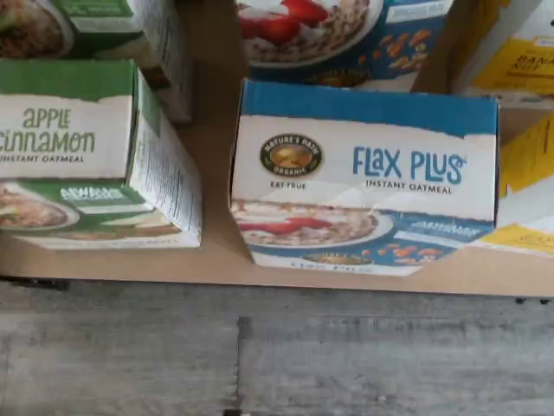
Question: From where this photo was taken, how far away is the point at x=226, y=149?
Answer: Approx. 18.0 inches.

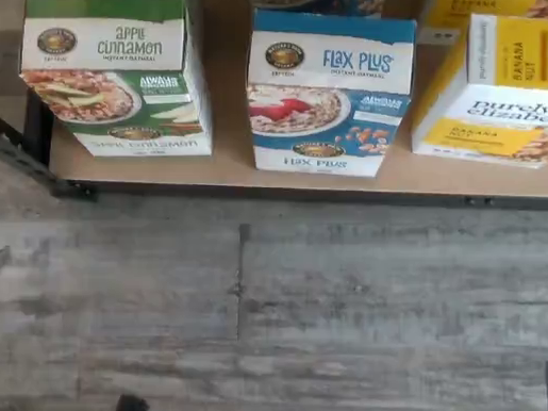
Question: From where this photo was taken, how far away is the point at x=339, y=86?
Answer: Approx. 18.9 inches.

